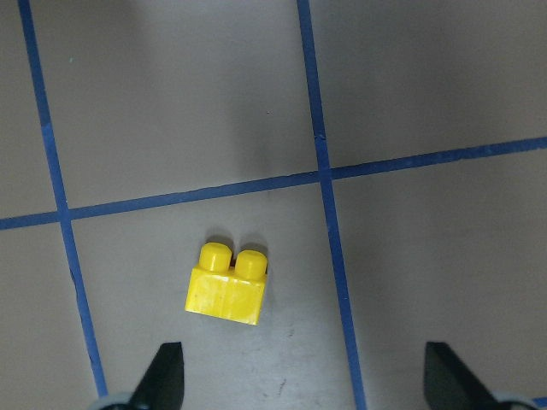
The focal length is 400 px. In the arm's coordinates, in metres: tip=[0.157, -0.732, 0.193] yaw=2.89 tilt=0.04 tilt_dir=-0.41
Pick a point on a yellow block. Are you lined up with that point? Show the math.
Yellow block: at (226, 291)
Going straight down, the gripper lands at: (298, 250)
Gap right in the picture: about -0.061 m
Gap up in the picture: about -0.031 m
Picture right, in the arm's axes = (cos(yaw), sin(yaw)) = (cos(2.89), sin(2.89)) = (-0.969, 0.249)
Picture up, in the arm's axes = (-sin(yaw), cos(yaw)) = (-0.249, -0.969)
Move = gap right * picture right + gap up * picture up = -0.061 * (-0.969, 0.249) + (-0.031) * (-0.249, -0.969) = (0.067, 0.015) m
Goal = tip + move = (0.157, -0.732) + (0.067, 0.015) = (0.224, -0.717) m
Length of the move = sqrt(0.067^2 + 0.015^2) = 0.069 m
Lined up (within 0.02 m)? 0.069 >= 0.02, so no
